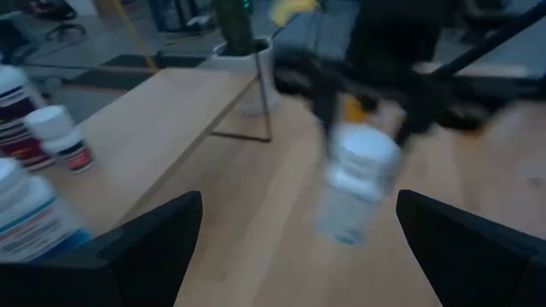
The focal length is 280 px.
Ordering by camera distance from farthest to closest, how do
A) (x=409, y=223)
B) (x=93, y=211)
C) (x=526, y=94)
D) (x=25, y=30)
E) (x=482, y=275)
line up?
(x=25, y=30), (x=526, y=94), (x=93, y=211), (x=409, y=223), (x=482, y=275)

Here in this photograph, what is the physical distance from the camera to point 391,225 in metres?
0.38

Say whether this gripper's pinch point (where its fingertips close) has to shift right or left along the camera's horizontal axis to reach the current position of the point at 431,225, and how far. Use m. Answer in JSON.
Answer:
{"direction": "right", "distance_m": 0.039}

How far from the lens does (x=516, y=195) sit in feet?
1.30

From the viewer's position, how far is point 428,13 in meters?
0.17

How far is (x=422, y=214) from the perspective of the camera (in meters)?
0.09

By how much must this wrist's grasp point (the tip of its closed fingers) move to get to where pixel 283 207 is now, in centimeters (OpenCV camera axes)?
(0.3, 6.0, 31.6)

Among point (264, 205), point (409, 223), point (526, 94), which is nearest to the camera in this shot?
point (409, 223)

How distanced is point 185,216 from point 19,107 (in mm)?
299

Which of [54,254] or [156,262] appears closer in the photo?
[156,262]

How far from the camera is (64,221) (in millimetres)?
191

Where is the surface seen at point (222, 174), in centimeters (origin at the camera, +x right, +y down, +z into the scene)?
(-9.6, 3.3, 50.0)

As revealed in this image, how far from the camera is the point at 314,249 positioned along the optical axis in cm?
36.3

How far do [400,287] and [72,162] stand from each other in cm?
38.5

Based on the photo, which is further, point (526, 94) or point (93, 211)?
point (526, 94)

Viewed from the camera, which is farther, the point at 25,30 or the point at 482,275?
the point at 25,30

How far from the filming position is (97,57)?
374.5 centimetres

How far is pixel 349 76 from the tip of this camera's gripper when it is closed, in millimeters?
144

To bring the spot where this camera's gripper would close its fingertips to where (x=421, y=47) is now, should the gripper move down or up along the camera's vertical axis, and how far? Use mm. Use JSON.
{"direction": "up", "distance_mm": 94}

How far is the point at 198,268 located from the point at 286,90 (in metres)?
0.26

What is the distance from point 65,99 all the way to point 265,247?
10.985ft

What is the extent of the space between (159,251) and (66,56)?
5.06 metres

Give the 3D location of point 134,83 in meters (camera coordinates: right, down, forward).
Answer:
(-1.528, -0.791, 2.976)

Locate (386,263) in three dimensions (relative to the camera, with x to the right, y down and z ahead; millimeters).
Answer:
(137, 133, 338)

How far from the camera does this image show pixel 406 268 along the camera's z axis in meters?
0.33

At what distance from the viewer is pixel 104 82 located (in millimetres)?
3085

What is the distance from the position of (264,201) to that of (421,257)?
0.36 metres
